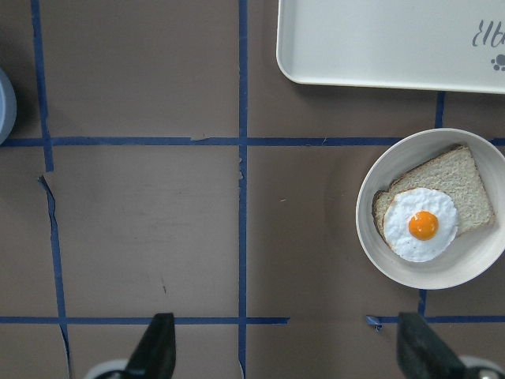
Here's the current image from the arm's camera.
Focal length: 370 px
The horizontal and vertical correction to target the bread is 22.3 cm to the right and 4.7 cm up.
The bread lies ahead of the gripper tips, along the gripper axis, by 29.0 cm.
